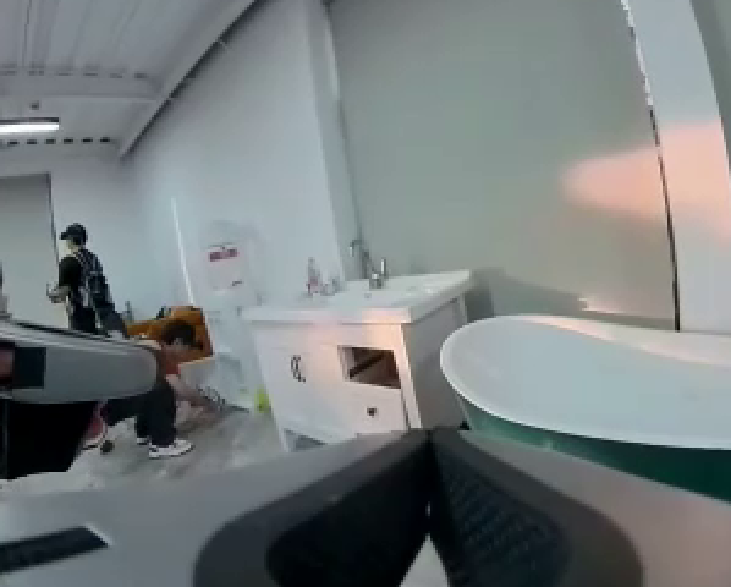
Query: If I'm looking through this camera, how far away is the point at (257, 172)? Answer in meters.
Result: 2.402 m
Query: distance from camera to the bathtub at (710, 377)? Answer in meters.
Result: 0.836 m
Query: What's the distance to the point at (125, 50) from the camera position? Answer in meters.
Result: 2.487 m
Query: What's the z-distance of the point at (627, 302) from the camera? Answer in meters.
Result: 1.215 m
